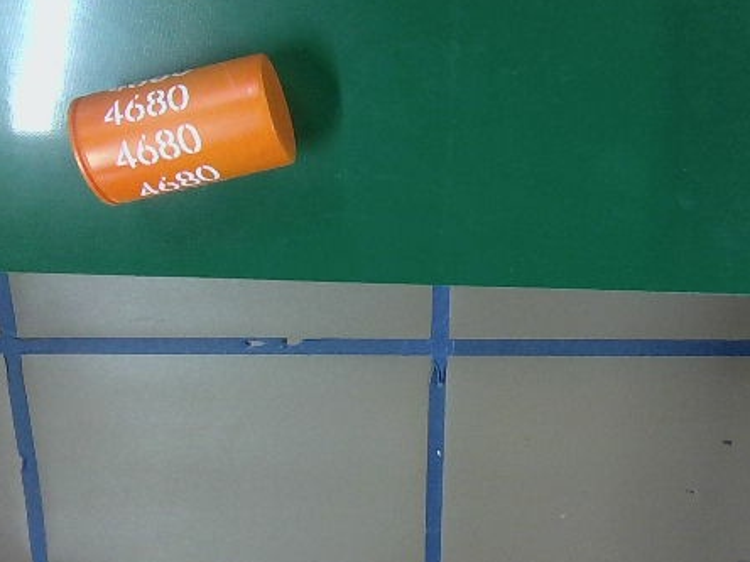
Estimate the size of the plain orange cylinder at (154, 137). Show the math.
Actual size ≈ 8.6 cm
Edge pixels: (76, 157), (286, 105)
Apparent size = √((286 - 76)² + (157 - 105)²) = 216 px
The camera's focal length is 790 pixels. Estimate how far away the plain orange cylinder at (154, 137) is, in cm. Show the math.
Depth = focal length · actual size / apparent size = 790 · 8.6 / 216 = 31.5 cm
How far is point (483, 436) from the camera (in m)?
0.471
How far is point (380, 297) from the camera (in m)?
0.443
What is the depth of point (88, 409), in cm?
46.1
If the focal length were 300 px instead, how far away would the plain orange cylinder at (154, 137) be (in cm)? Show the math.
Depth = focal length · actual size / apparent size = 300 · 8.6 / 216 = 11.9 cm
